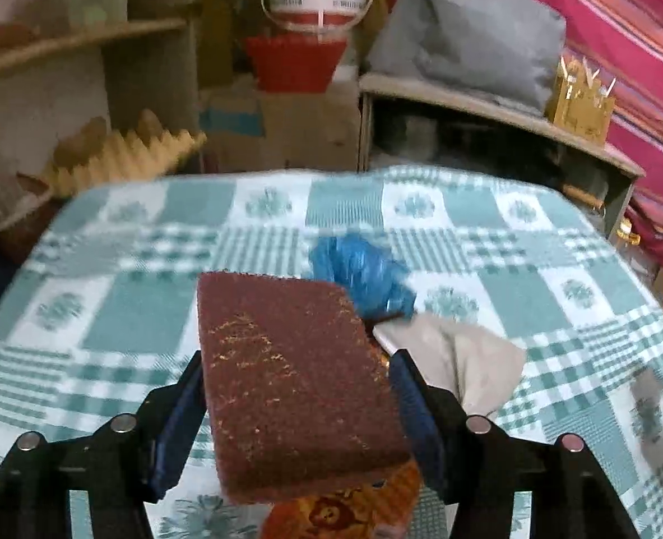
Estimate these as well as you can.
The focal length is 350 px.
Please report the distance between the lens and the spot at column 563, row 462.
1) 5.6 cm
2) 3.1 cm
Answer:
1
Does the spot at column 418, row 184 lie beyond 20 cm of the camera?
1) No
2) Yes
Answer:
2
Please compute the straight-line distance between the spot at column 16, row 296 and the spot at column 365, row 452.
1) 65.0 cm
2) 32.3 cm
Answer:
2
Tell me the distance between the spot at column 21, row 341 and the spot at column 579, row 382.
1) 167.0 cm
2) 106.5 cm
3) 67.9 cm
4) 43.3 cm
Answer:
4
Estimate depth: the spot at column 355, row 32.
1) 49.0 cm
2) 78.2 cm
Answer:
2
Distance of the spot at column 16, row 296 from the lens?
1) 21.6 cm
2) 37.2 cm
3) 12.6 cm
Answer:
1
